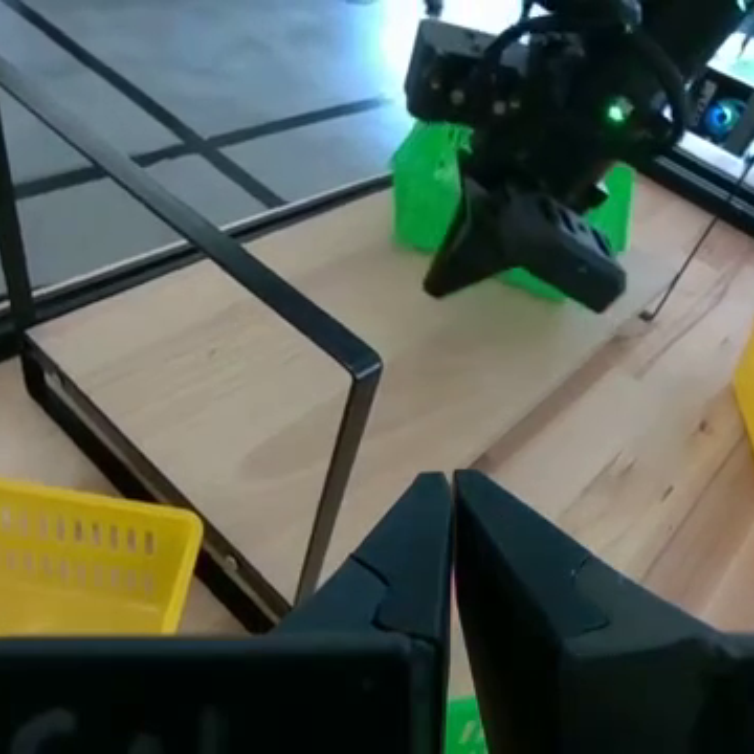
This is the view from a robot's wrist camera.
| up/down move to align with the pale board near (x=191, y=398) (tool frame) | 64 millimetres down |
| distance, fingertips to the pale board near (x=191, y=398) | 243 millimetres |
